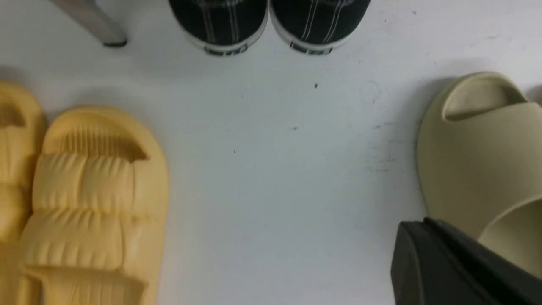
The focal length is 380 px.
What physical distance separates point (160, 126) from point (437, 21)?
0.930ft

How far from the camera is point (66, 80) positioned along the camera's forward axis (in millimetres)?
354

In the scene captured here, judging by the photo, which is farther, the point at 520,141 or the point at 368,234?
the point at 368,234

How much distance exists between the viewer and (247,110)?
36.1 centimetres

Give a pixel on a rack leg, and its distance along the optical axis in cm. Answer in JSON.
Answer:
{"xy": [90, 18], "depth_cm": 29.1}

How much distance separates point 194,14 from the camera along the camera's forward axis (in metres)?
0.22

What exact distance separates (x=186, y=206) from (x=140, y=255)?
6.3 centimetres

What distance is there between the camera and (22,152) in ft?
1.05

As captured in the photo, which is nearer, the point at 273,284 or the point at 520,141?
the point at 520,141

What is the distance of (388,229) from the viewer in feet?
1.20

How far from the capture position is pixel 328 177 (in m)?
0.36

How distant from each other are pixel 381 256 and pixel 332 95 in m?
0.16

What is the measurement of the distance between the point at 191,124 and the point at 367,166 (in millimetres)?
171

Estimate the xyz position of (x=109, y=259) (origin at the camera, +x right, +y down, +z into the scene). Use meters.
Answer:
(-0.124, 0.077, 0.292)

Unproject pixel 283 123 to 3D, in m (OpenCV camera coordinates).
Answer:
(0.010, -0.032, 0.362)

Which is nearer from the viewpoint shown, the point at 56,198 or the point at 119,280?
the point at 56,198

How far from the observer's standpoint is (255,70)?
36.3 cm

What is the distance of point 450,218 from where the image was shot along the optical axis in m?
0.33
